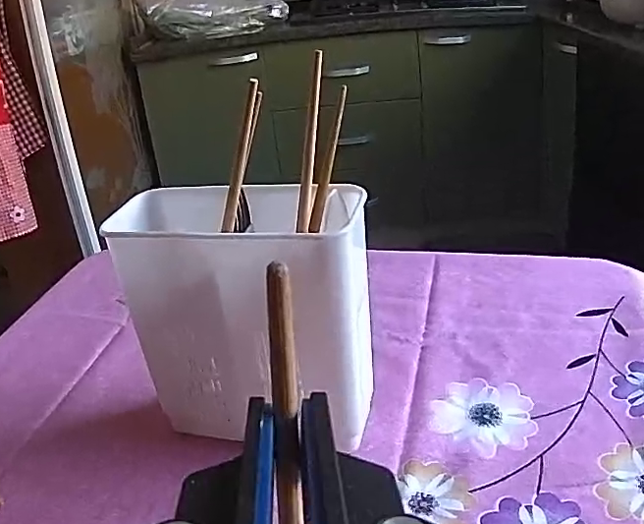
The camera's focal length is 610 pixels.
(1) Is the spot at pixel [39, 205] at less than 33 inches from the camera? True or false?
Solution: False
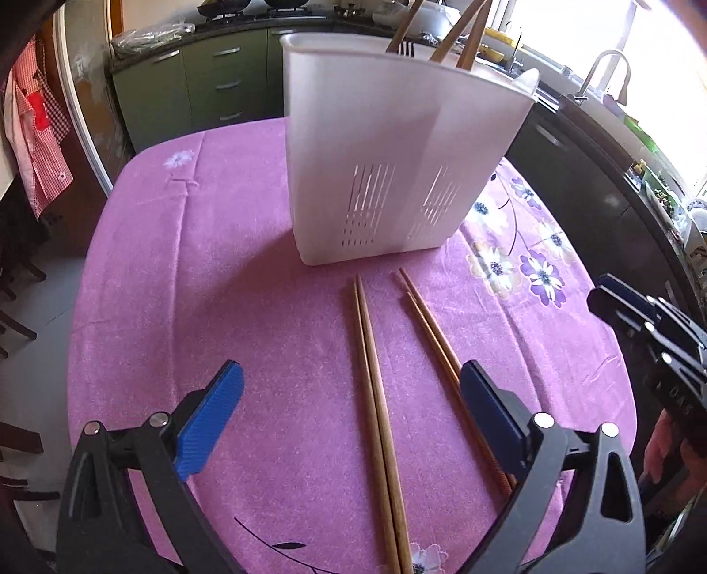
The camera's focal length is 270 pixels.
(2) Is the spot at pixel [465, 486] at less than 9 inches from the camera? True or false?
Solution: True
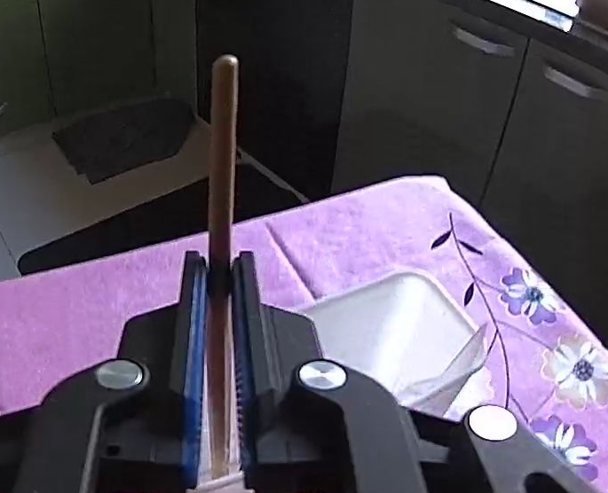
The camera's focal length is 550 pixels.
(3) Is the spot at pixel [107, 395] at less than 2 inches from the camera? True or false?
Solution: False
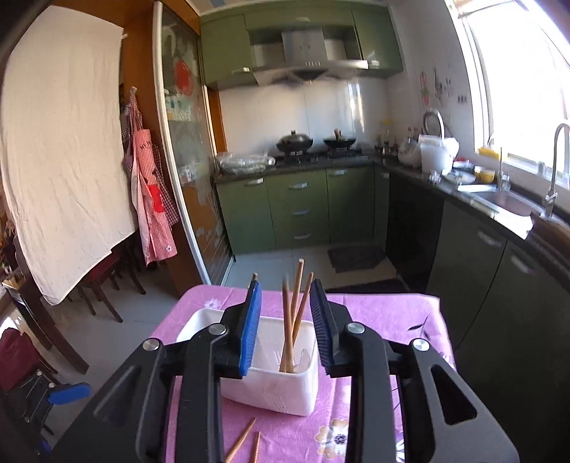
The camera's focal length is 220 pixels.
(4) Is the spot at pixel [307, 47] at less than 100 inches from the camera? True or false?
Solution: True
